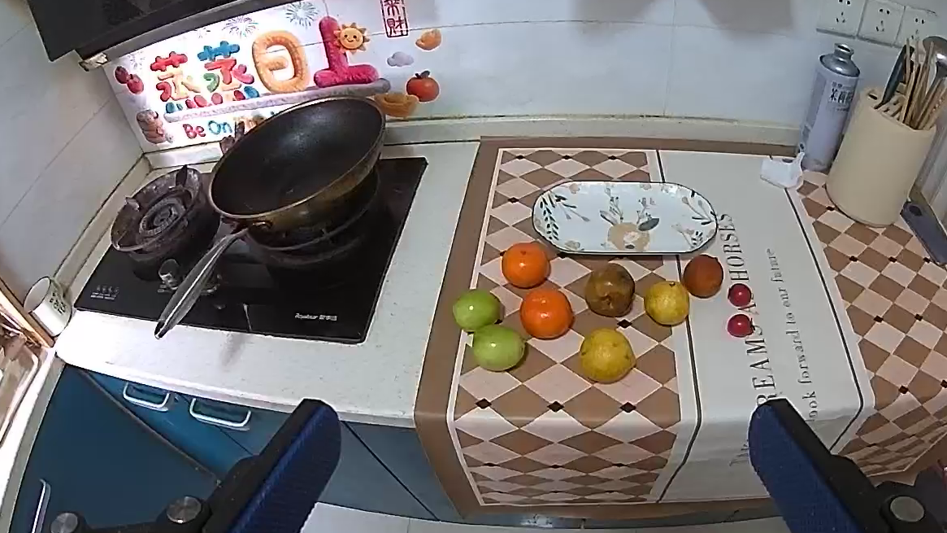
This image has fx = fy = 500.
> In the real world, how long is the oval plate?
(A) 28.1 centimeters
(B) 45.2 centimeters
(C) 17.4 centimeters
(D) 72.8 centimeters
(A)
